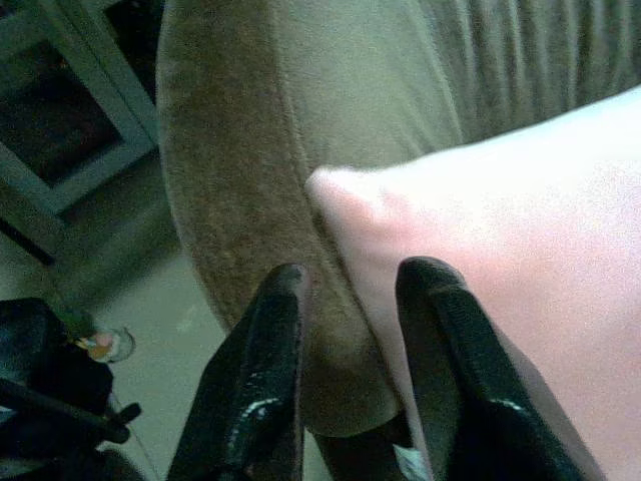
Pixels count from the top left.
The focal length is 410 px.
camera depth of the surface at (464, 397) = 0.06 meters
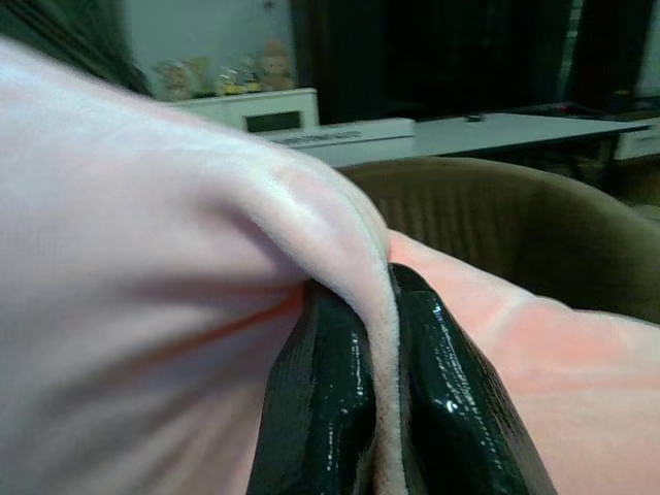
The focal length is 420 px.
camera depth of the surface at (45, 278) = 0.08 meters
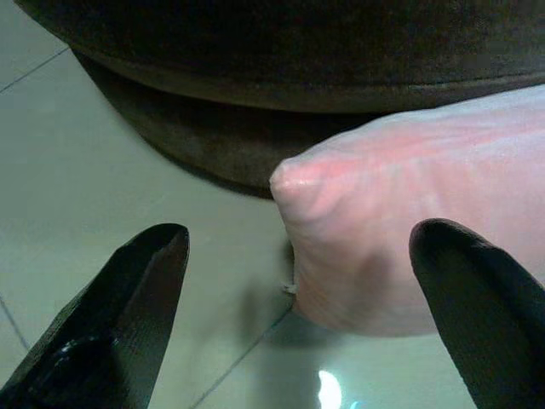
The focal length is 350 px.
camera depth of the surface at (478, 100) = 0.19 meters
